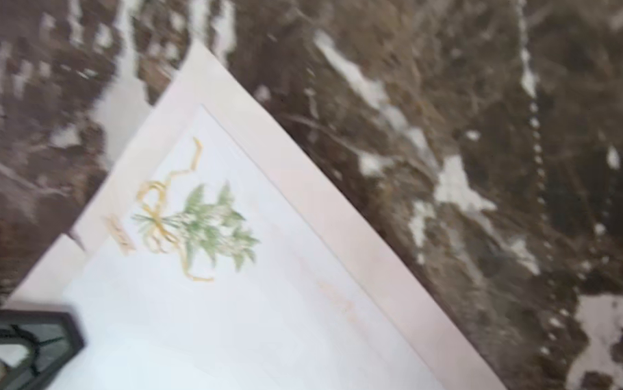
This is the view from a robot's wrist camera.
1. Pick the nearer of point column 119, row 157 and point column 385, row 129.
Point column 385, row 129.
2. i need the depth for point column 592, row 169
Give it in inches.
About 4.2 in.
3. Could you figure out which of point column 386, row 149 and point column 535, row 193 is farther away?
Point column 386, row 149.
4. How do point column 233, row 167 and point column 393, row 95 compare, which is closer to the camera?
Point column 393, row 95.
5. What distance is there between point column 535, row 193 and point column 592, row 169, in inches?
About 0.5 in.
